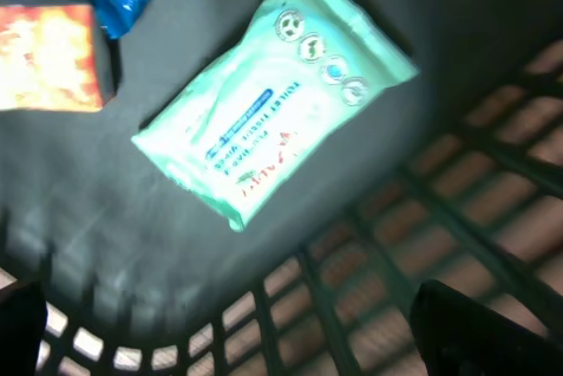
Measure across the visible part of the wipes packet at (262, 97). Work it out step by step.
Real span: about 13.6 cm
Edges: (175, 181), (357, 7)
Span in the image = sqrt((357 - 175)^2 + (181 - 7)^2) = 252 px
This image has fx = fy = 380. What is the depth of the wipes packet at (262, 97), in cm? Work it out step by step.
Depth = focal length * real span / span in the image = 380 * 13.6 / 252 = 20.5 cm
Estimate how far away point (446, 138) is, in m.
0.209
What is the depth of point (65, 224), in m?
0.254
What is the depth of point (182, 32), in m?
0.211
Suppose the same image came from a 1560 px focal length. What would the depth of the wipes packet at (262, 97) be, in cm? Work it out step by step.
Depth = focal length * real span / span in the image = 1560 * 13.6 / 252 = 84.2 cm
